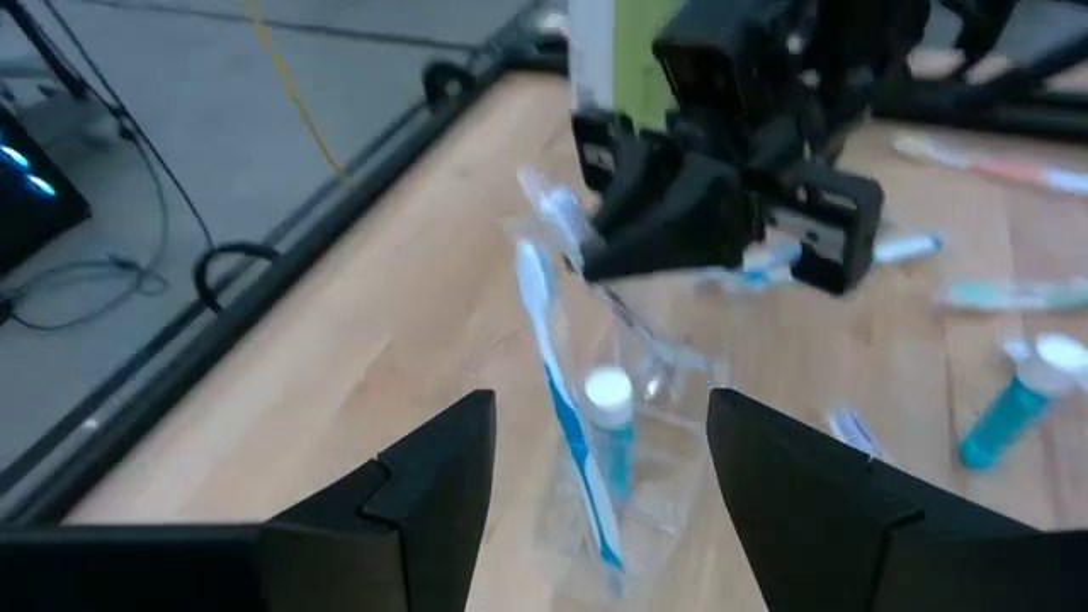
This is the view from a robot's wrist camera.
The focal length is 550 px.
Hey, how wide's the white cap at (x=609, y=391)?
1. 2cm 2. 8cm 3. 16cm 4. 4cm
1
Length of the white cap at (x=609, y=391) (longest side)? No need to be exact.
3cm
